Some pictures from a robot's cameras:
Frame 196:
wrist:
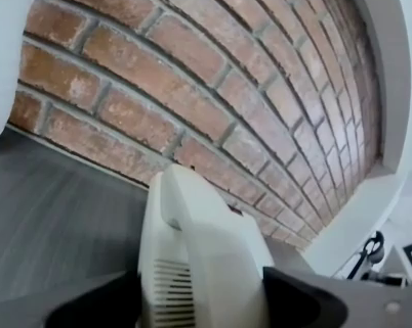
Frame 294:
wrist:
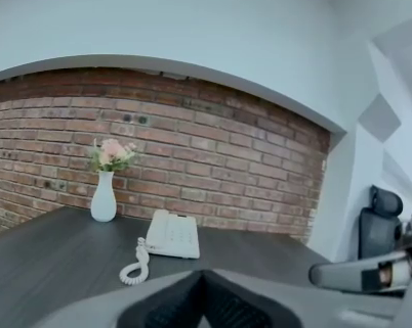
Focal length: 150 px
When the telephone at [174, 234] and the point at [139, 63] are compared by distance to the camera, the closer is the telephone at [174, 234].
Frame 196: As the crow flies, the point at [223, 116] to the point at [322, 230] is 83 cm.
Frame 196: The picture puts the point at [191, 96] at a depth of 21 cm.
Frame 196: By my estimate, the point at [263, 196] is 35 cm from the camera.
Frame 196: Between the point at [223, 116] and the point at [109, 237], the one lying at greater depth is the point at [223, 116].
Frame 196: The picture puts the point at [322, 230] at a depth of 66 cm.
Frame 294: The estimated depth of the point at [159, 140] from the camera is 66 cm.
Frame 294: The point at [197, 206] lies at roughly 68 cm from the camera.
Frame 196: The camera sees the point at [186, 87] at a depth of 21 cm.
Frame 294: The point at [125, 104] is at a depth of 63 cm.
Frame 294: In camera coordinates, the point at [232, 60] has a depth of 59 cm.
